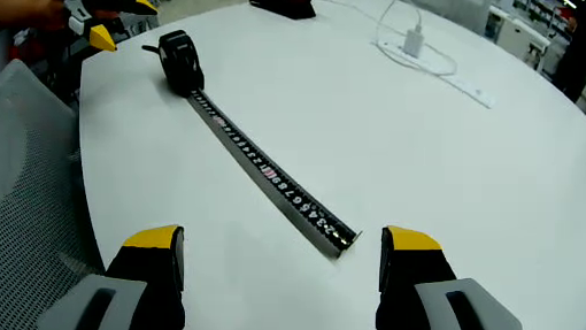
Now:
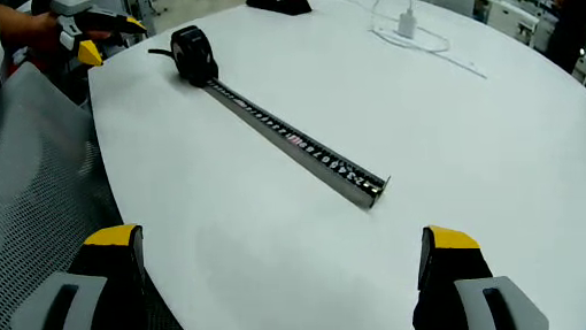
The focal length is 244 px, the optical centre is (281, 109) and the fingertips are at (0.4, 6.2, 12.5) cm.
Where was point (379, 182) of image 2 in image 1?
[350, 233]
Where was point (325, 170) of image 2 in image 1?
[295, 212]
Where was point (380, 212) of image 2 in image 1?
[347, 264]
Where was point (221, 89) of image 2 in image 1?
[204, 101]
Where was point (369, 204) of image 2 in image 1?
[336, 255]
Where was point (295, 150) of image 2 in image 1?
[268, 184]
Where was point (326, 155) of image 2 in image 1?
[299, 196]
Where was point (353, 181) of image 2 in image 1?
[322, 229]
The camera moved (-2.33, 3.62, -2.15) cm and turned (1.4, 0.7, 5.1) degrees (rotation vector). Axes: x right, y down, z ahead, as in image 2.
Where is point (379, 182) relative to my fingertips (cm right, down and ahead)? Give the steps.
Same point in image 1: (350, 233)
Lens distortion: too large to triangulate
Estimated depth ≈ 19.7 cm
Right of the camera ≈ 8.7 cm
Down from the camera ≈ 6.5 cm
From the fingertips = (right, down, depth) - fingertips = (8.7, 6.5, 19.7) - (0.4, 6.2, 12.5) = (8.3, 0.3, 7.2) cm
Is that point where the fingertips would close? no
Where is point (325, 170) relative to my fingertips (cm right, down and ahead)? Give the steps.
Same point in image 1: (295, 212)
Lens distortion: too large to triangulate
Estimated depth ≈ 21.9 cm
Right of the camera ≈ 4.1 cm
Down from the camera ≈ 5.7 cm
From the fingertips = (right, down, depth) - fingertips = (4.1, 5.7, 21.9) - (0.4, 6.2, 12.5) = (3.7, -0.5, 9.4) cm
Is that point where the fingertips would close? no
